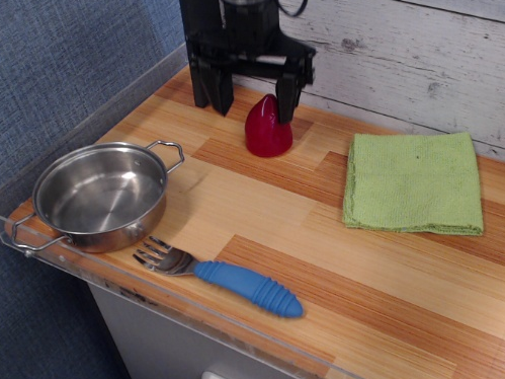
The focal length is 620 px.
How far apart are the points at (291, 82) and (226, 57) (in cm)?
6.2
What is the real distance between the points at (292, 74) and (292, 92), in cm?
1.5
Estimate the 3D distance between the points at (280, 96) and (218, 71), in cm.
5.4
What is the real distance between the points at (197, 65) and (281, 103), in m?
0.075
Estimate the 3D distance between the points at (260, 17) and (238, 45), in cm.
3.1
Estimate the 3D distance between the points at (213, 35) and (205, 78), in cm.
3.3
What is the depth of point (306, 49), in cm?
46.9
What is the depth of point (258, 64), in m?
0.487
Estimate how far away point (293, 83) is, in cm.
47.5
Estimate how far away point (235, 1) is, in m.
0.429
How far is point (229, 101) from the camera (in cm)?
52.7
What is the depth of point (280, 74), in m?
0.478
